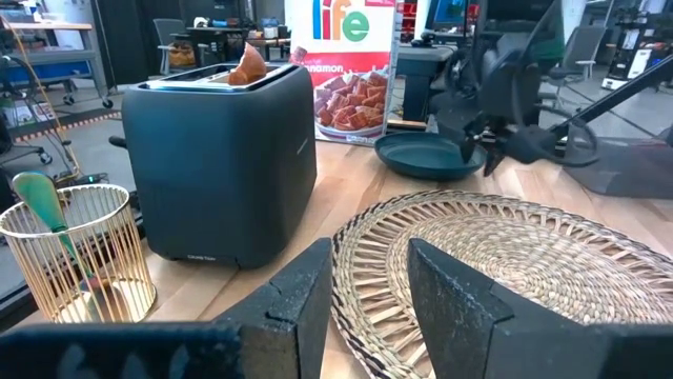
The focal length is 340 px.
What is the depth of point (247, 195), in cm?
30.1
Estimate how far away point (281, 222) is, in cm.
34.2
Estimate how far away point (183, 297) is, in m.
0.312
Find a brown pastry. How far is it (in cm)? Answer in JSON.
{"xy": [247, 64], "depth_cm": 32.2}
